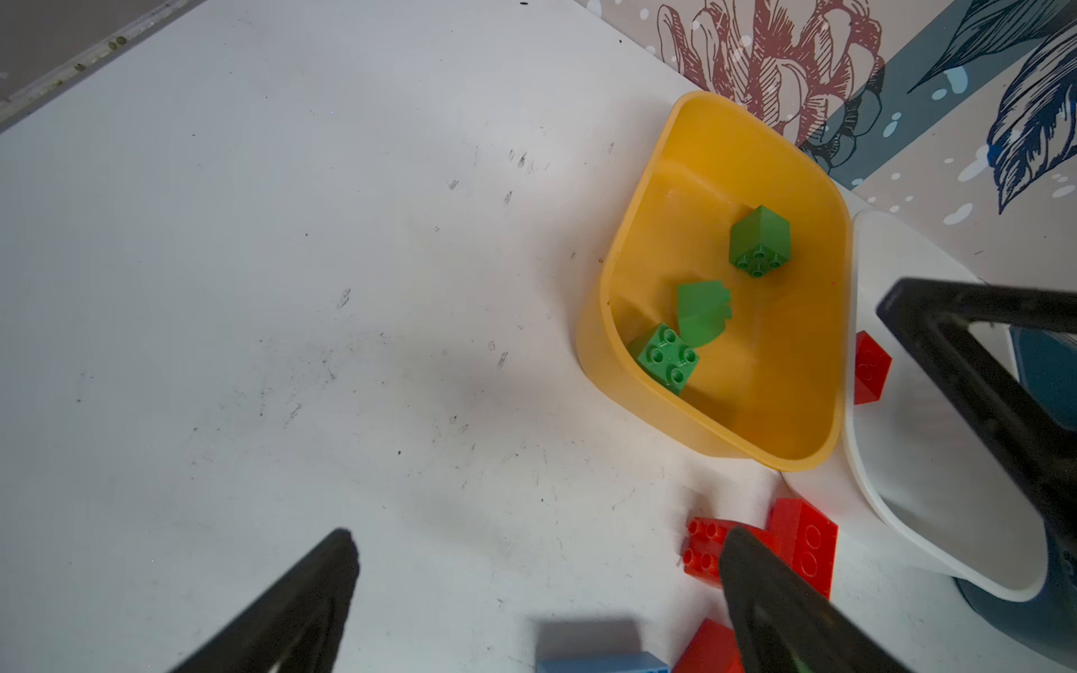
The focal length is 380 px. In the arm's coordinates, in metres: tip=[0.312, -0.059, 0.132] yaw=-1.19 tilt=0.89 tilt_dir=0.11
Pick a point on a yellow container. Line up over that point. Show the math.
Yellow container: pixel (760, 402)
Spot straight below the gripper: (459, 518)
Gap right in the picture: about 0.204 m
Gap up in the picture: about 0.066 m
Picture right, in the arm's axes = (cos(yaw), sin(yaw)) = (cos(-1.19), sin(-1.19)) = (0.372, -0.928)
Picture up, in the arm's axes = (-sin(yaw), cos(yaw)) = (0.928, 0.372)
Move = gap right * picture right + gap up * picture up = 0.204 * (0.372, -0.928) + 0.066 * (0.928, 0.372) = (0.137, -0.165) m
New position = tip + move = (0.312, -0.059) + (0.137, -0.165) = (0.449, -0.224) m
Distance to move = sqrt(0.137^2 + (-0.165)^2) = 0.214 m
Lined up to begin with (within 0.02 m)? 0.214 >= 0.02, so no
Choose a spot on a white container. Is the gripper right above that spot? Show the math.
White container: pixel (914, 489)
Spot straight below the gripper: (459, 518)
Gap right in the picture: about 0.358 m
Gap up in the picture: about 0.012 m
Picture right, in the arm's axes = (cos(yaw), sin(yaw)) = (cos(-1.19), sin(-1.19)) = (0.372, -0.928)
Picture up, in the arm's axes = (-sin(yaw), cos(yaw)) = (0.928, 0.372)
Move = gap right * picture right + gap up * picture up = 0.358 * (0.372, -0.928) + 0.012 * (0.928, 0.372) = (0.144, -0.328) m
New position = tip + move = (0.312, -0.059) + (0.144, -0.328) = (0.456, -0.387) m
Distance to move = sqrt(0.144^2 + (-0.328)^2) = 0.358 m
Lined up (within 0.02 m)? 0.358 >= 0.02, so no
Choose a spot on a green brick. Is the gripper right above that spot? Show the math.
Green brick: pixel (760, 246)
Spot straight below the gripper: (459, 518)
Gap right in the picture: about 0.219 m
Gap up in the picture: about 0.179 m
Picture right, in the arm's axes = (cos(yaw), sin(yaw)) = (cos(-1.19), sin(-1.19)) = (0.372, -0.928)
Picture up, in the arm's axes = (-sin(yaw), cos(yaw)) = (0.928, 0.372)
Move = gap right * picture right + gap up * picture up = 0.219 * (0.372, -0.928) + 0.179 * (0.928, 0.372) = (0.248, -0.137) m
New position = tip + move = (0.312, -0.059) + (0.248, -0.137) = (0.560, -0.196) m
Distance to move = sqrt(0.248^2 + (-0.137)^2) = 0.283 m
Lined up (within 0.02 m)? 0.283 >= 0.02, so no
